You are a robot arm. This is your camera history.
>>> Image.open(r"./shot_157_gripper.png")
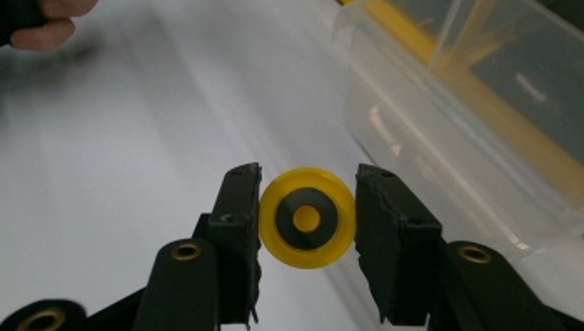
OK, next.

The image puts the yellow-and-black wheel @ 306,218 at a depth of 88 millimeters.
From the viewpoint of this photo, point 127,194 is 223 millimeters away.
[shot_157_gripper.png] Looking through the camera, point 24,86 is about 269 millimeters away.
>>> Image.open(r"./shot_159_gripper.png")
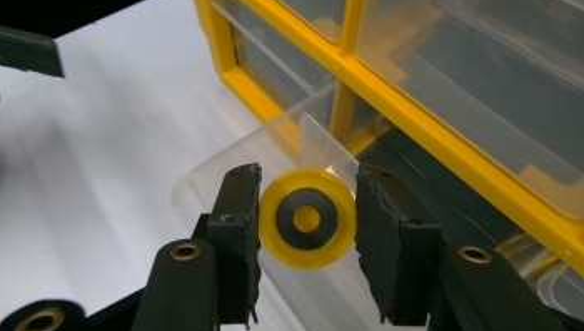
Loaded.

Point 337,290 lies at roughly 237 millimeters from the camera.
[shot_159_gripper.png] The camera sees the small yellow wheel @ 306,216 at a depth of 90 millimeters.
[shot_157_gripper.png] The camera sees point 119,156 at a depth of 237 millimeters.
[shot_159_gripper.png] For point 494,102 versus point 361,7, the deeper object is point 361,7.
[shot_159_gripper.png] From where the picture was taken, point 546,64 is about 110 millimeters away.
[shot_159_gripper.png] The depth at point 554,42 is 105 millimeters.
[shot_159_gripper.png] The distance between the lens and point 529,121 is 124 millimeters.
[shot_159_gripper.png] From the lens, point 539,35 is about 108 millimeters away.
